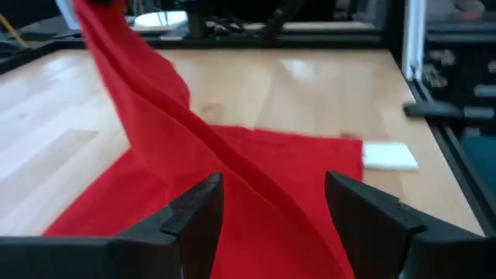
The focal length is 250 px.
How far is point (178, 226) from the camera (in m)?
0.06
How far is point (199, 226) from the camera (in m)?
0.07
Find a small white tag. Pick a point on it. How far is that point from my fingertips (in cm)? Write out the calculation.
Where the fingertips would meet: pixel (273, 185), depth ≈ 11.0 cm
Small white tag: pixel (390, 157), depth ≈ 23.6 cm
Forward = object depth - fingertip depth = 23.6 - 11.0 = 12.6 cm
Right of the fingertips ≈ 12.3 cm
Down from the fingertips ≈ -0.4 cm
Distance = sqrt(forward^2 + right^2 + down^2) = sqrt(12.6^2 + 12.3^2 + (-0.4)^2) = 17.6 cm
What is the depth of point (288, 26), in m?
0.52
